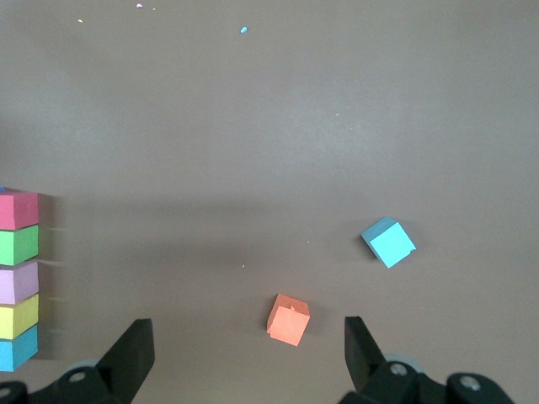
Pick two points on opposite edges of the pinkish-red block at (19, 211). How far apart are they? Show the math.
Actual size ≈ 6.5 cm
Edge pixels: (19, 191), (19, 228)
Size in the image = 228 - 191 = 37 px
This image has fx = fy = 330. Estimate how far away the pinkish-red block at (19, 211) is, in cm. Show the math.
Depth = focal length · actual size / size in the image = 330 · 6.5 / 37 = 58.0 cm
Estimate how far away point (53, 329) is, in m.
0.647
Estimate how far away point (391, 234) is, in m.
0.552
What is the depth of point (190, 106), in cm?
58.6
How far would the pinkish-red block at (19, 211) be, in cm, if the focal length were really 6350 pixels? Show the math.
Depth = focal length · actual size / size in the image = 6350 · 6.5 / 37 = 1115.5 cm
